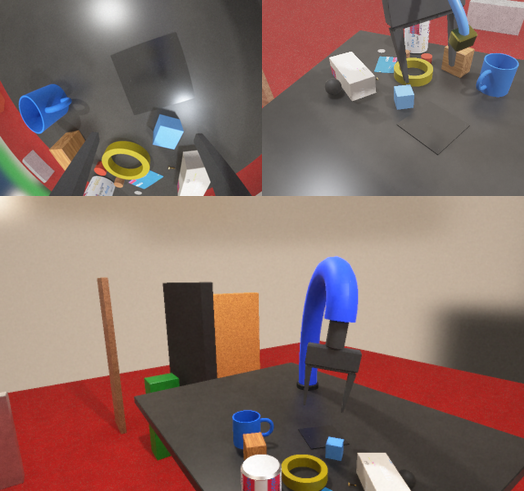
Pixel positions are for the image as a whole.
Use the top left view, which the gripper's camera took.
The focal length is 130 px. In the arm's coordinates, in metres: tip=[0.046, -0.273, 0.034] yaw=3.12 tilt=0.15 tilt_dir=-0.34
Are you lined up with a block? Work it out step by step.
Block: at (167, 132)
Where the gripper would land: (151, 99)
Error right in the picture ~ 0.028 m
Error up in the picture ~ -0.036 m
Picture right, in the arm's axes = (cos(yaw), sin(yaw)) = (cos(3.12), sin(3.12)) = (-1.000, 0.022)
Picture up, in the arm's axes = (-sin(yaw), cos(yaw)) = (-0.022, -1.000)
Move = error right * picture right + error up * picture up = 0.028 * (-1.000, 0.022) + (-0.036) * (-0.022, -1.000) = (-0.027, 0.037) m
Target = tip + move = (0.046, -0.273) + (-0.027, 0.037) = (0.019, -0.236) m
Length of the move = sqrt((-0.027)**2 + 0.037**2) = 0.046 m
Lined up (within 0.02 m)? 0.046 >= 0.02, so no
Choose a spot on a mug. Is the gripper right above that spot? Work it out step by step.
Mug: at (42, 103)
Where the gripper would land: (151, 99)
Error right in the picture ~ -0.173 m
Error up in the picture ~ 0.001 m
Picture right, in the arm's axes = (cos(yaw), sin(yaw)) = (cos(3.12), sin(3.12)) = (-1.000, 0.022)
Picture up, in the arm's axes = (-sin(yaw), cos(yaw)) = (-0.022, -1.000)
Move = error right * picture right + error up * picture up = -0.173 * (-1.000, 0.022) + 0.001 * (-0.022, -1.000) = (0.173, -0.005) m
Target = tip + move = (0.046, -0.273) + (0.173, -0.005) = (0.219, -0.278) m
Length of the move = sqrt(0.173**2 + (-0.005)**2) = 0.173 m
Lined up (within 0.02 m)? 0.173 >= 0.02, so no
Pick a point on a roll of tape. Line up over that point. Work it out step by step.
Roll of tape: at (129, 150)
Where the gripper would land: (151, 99)
Error right in the picture ~ -0.033 m
Error up in the picture ~ -0.096 m
Picture right, in the arm's axes = (cos(yaw), sin(yaw)) = (cos(3.12), sin(3.12)) = (-1.000, 0.022)
Picture up, in the arm's axes = (-sin(yaw), cos(yaw)) = (-0.022, -1.000)
Move = error right * picture right + error up * picture up = -0.033 * (-1.000, 0.022) + (-0.096) * (-0.022, -1.000) = (0.035, 0.095) m
Target = tip + move = (0.046, -0.273) + (0.035, 0.095) = (0.081, -0.178) m
Length of the move = sqrt(0.035**2 + 0.095**2) = 0.101 m
Already lined up (within 0.02 m)? 0.101 >= 0.02, so no
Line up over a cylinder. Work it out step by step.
Cylinder: at (100, 169)
Where the gripper would land: (151, 99)
Error right in the picture ~ -0.101 m
Error up in the picture ~ -0.177 m
Picture right, in the arm's axes = (cos(yaw), sin(yaw)) = (cos(3.12), sin(3.12)) = (-1.000, 0.022)
Picture up, in the arm's axes = (-sin(yaw), cos(yaw)) = (-0.022, -1.000)
Move = error right * picture right + error up * picture up = -0.101 * (-1.000, 0.022) + (-0.177) * (-0.022, -1.000) = (0.105, 0.175) m
Target = tip + move = (0.046, -0.273) + (0.105, 0.175) = (0.151, -0.098) m
Length of the move = sqrt(0.105**2 + 0.175**2) = 0.204 m
Already lined up (within 0.02 m)? 0.204 >= 0.02, so no
